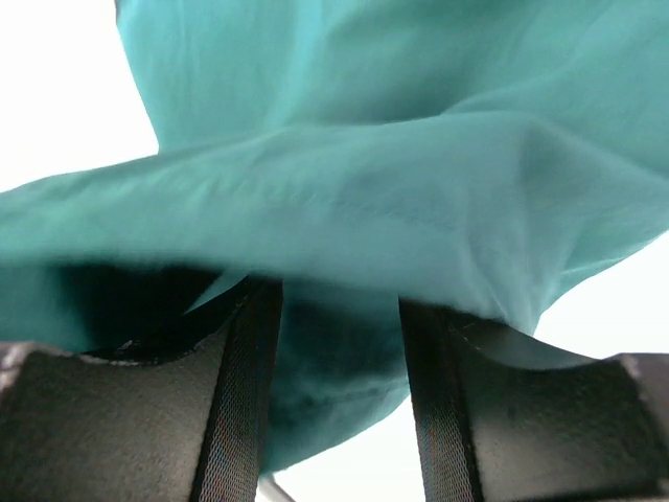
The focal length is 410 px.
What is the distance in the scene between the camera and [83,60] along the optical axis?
1.145 feet

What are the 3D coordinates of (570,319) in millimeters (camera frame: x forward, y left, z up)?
(192, -108, -34)

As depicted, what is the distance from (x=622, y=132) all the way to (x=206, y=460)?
0.662ft

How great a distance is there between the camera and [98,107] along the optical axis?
335 mm

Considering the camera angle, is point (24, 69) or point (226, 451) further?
point (24, 69)

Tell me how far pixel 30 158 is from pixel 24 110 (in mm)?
48

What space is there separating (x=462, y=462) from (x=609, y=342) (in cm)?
14.3

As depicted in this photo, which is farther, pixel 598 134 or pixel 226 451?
pixel 598 134

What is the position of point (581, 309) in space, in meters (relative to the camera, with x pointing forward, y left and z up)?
(0.190, -0.113, -0.029)

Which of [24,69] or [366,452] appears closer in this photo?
[366,452]

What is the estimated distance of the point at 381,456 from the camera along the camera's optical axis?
8.56 inches

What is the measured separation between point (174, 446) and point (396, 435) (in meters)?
0.173

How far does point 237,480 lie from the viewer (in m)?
0.100

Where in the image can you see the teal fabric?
(367, 157)

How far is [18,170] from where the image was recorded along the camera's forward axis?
364 millimetres

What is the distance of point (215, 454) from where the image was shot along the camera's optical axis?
0.084 meters

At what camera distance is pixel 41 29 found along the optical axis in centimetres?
37.6

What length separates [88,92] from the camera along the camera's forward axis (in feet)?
1.124
